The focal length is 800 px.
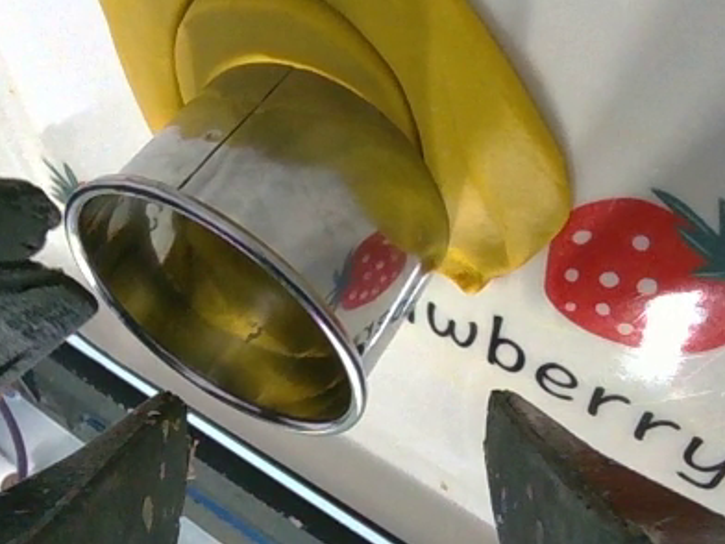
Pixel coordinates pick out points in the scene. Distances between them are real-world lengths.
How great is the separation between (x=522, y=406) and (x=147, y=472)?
5.9 centimetres

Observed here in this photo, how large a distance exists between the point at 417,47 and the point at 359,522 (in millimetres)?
231

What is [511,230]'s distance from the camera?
13.4cm

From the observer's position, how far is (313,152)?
12.3 cm

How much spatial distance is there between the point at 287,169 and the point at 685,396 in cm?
8.2

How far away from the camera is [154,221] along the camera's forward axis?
0.145 m

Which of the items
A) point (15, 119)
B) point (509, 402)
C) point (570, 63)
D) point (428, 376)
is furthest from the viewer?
point (15, 119)

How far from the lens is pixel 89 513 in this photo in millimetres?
86

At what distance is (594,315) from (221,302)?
2.73 inches

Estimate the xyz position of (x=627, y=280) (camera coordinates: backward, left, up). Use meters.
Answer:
(-0.131, -0.043, -0.002)

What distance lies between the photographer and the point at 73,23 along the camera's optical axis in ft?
0.582

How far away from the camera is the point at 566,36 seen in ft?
0.353

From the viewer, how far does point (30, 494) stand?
3.60 inches

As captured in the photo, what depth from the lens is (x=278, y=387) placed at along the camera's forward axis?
0.148 metres

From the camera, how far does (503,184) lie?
128 millimetres

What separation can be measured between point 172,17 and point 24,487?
0.091m

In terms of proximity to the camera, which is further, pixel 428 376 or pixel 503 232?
pixel 428 376

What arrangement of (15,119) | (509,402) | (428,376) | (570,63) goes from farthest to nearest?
(15,119)
(428,376)
(509,402)
(570,63)

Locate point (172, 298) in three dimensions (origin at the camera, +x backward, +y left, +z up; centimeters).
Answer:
(-15.2, 3.7, -0.5)

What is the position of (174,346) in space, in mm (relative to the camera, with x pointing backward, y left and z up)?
(-151, 36, -14)

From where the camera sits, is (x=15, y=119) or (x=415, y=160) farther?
(x=15, y=119)

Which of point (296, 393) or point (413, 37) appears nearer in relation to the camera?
point (413, 37)

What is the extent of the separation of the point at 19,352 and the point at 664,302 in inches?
4.19
